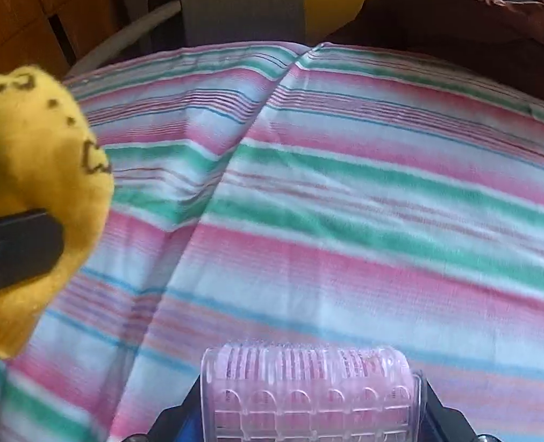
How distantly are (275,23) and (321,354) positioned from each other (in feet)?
3.07

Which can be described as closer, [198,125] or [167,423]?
[167,423]

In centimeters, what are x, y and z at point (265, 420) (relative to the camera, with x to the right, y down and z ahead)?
(-0.3, 5.7, 8.3)

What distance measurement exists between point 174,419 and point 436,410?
7.5 centimetres

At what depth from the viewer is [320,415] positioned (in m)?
0.08

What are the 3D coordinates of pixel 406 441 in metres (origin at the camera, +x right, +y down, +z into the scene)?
(0.040, 0.066, 0.078)

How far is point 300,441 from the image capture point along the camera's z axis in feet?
0.27

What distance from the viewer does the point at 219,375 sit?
92mm

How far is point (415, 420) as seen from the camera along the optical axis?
7.9cm

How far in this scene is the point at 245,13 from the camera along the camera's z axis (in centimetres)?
83.6

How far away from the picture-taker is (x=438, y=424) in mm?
67

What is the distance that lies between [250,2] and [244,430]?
100.8cm

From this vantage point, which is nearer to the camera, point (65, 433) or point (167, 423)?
point (167, 423)

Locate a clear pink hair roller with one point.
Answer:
(309, 408)

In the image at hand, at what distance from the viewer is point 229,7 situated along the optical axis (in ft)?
2.78

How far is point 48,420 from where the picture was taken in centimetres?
14.9

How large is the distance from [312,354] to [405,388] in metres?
0.03
